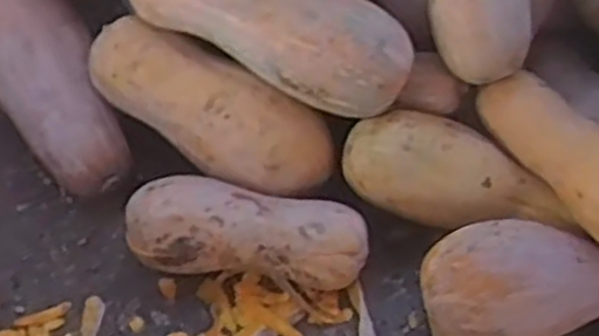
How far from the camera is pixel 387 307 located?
3.496 feet

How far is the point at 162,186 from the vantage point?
107.0 cm

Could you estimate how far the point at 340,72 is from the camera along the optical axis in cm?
101.8

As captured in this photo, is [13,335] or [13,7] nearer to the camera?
[13,335]

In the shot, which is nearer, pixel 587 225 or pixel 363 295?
pixel 587 225

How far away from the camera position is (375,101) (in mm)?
1037

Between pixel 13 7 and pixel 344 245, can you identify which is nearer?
pixel 344 245

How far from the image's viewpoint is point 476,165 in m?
1.074

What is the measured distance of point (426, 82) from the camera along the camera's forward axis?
1.152 m

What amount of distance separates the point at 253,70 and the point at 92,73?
0.810 feet

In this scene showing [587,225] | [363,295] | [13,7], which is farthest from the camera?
[13,7]

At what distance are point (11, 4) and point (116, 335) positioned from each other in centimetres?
48.7

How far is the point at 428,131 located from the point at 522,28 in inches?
7.18

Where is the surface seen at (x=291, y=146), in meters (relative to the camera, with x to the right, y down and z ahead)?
(-0.010, -0.027, 1.095)

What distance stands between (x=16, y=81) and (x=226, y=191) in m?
0.339

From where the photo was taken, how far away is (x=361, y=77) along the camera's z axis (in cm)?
101.8

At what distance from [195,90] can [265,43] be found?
0.118 metres

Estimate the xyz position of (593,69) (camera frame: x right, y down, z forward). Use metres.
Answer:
(0.434, -0.145, 1.215)

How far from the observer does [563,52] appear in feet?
4.005

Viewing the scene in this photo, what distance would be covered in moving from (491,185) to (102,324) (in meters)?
0.532

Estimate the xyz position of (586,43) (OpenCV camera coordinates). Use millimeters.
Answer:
(423, -183, 1215)

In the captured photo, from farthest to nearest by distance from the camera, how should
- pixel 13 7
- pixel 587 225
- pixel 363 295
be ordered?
pixel 13 7 > pixel 363 295 > pixel 587 225

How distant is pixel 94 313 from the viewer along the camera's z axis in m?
1.070
